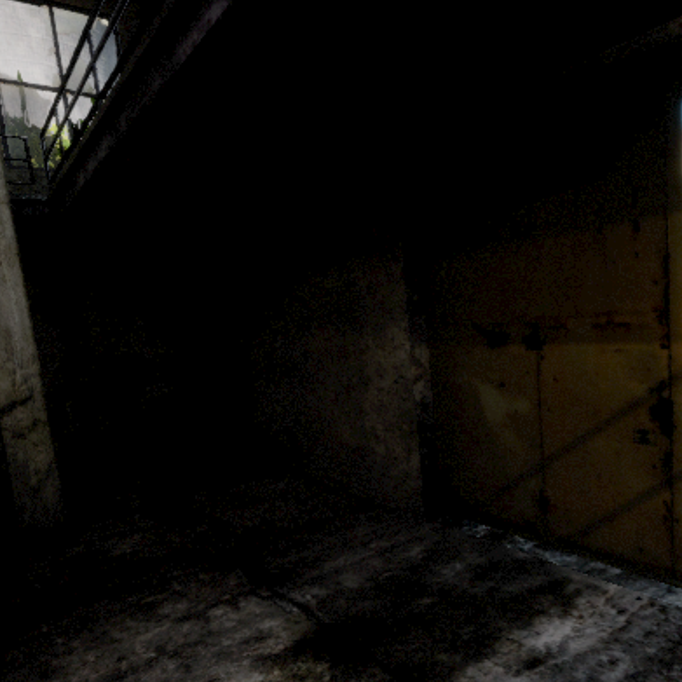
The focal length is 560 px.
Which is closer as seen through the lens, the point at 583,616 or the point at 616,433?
the point at 583,616

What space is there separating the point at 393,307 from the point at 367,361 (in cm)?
84

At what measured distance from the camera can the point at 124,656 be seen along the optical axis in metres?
4.03

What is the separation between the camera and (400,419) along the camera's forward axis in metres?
6.12

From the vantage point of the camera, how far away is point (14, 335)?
273 inches

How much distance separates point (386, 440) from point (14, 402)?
4252 mm

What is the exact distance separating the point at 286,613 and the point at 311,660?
0.71 metres

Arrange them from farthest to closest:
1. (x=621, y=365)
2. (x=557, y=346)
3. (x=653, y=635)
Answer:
1. (x=557, y=346)
2. (x=621, y=365)
3. (x=653, y=635)

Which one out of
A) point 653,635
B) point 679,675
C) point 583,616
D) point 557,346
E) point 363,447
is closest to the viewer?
point 679,675

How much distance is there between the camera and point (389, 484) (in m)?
6.41

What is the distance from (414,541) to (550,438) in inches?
67.1

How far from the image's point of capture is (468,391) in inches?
221

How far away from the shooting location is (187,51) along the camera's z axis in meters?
3.57

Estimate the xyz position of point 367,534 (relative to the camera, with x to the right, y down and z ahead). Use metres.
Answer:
(0.30, 2.04, 5.68)

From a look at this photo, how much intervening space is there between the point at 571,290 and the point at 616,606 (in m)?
2.49

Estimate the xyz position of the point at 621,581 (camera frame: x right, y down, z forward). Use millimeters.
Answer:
(2221, 1902, 3986)

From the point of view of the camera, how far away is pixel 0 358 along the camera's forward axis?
686 cm

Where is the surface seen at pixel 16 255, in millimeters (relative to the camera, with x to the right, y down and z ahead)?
(-3573, -908, 6989)

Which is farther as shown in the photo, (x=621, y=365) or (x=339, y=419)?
(x=339, y=419)

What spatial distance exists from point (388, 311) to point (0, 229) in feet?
14.4

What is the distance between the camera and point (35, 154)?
14011 millimetres

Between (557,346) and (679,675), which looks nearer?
(679,675)

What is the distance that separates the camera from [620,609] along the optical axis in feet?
11.9
